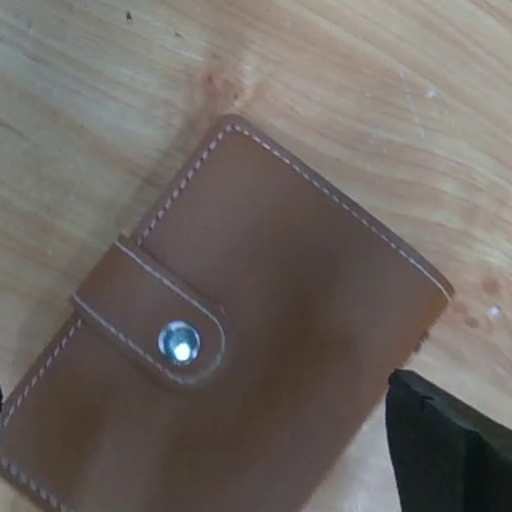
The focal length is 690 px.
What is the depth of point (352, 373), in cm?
17.0
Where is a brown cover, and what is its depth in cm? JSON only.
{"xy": [176, 456], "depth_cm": 16.6}
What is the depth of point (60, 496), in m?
0.16
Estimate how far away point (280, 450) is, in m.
0.17
